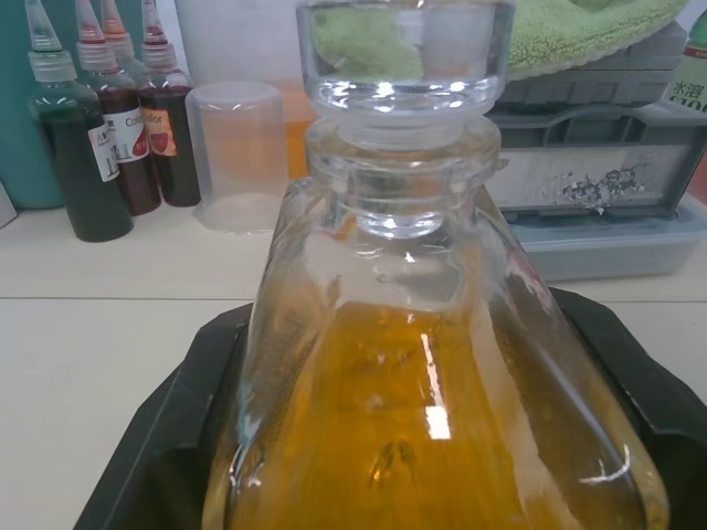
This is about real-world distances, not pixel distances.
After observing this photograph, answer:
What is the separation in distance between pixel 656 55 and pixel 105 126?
12.95 inches

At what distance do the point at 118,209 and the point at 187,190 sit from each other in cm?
5.2

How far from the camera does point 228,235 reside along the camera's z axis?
0.323 m

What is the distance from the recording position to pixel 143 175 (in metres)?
0.325

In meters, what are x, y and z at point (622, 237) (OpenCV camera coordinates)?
(0.157, -0.016, 0.252)

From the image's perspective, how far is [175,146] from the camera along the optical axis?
0.316m

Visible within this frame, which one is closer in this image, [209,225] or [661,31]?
[661,31]

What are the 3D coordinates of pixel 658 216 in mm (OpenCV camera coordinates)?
(190, -30, 268)

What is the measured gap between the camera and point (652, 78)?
0.762ft

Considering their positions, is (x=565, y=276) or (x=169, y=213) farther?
(x=169, y=213)

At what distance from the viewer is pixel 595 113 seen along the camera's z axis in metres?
0.229

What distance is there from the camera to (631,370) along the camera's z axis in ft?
0.208

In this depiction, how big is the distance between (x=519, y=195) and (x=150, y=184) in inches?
10.51

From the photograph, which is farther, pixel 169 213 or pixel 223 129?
pixel 169 213

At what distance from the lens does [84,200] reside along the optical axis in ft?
0.941

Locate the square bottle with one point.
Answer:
(431, 420)

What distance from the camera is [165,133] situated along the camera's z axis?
311 mm

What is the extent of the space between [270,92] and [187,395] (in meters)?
0.263
